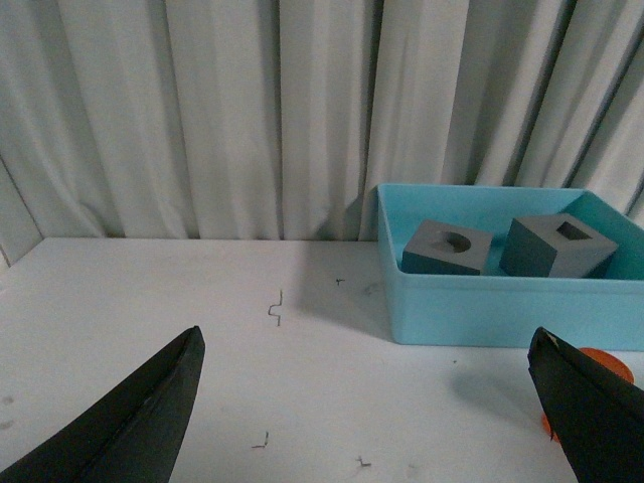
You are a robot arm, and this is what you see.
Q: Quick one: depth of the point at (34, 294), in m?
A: Roughly 0.525 m from the viewpoint.
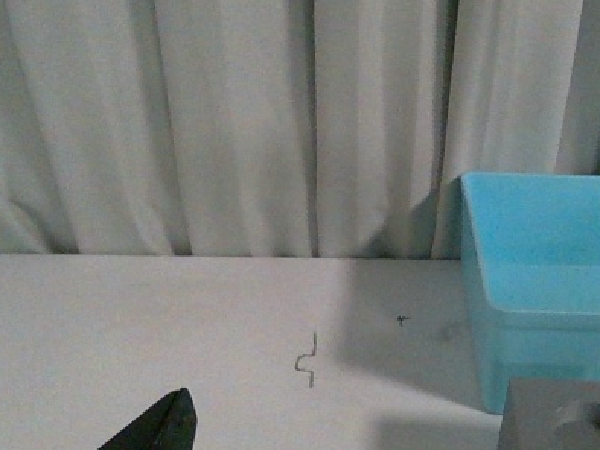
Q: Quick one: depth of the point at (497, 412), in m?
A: Roughly 0.437 m from the viewpoint.
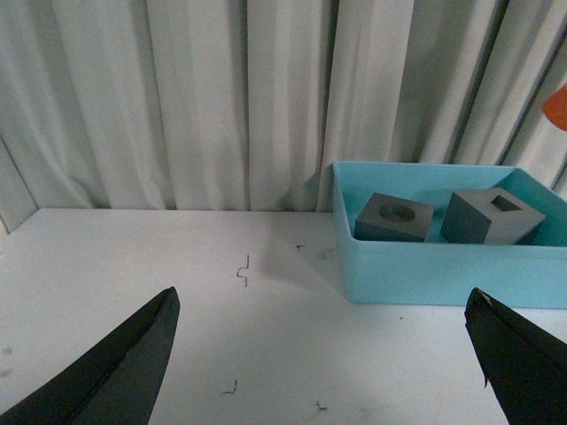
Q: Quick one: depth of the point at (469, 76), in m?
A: Roughly 0.533 m from the viewpoint.
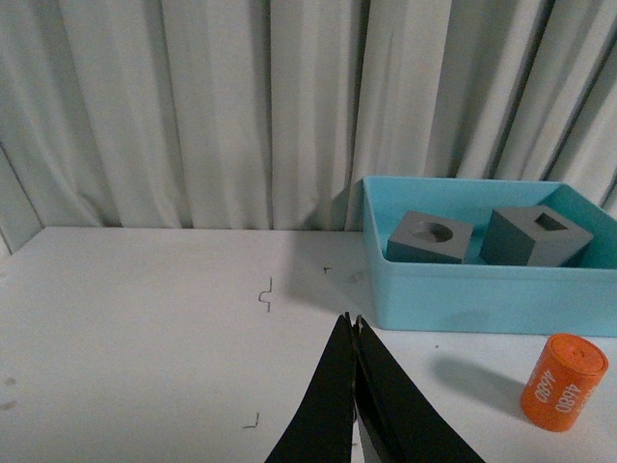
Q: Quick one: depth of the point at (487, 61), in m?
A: Roughly 0.522 m from the viewpoint.
